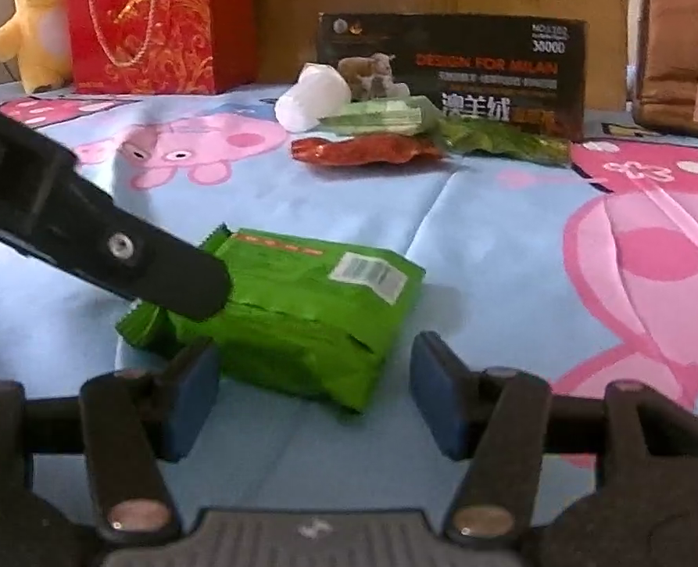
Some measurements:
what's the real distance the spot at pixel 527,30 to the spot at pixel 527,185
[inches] Approx. 5.2 in
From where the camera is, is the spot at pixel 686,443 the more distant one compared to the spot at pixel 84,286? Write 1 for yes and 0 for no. 0
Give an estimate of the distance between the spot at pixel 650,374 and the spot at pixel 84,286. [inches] Approx. 7.8 in
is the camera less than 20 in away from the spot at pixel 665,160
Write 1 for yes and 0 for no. 1
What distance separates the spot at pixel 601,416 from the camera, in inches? Approx. 3.3 in
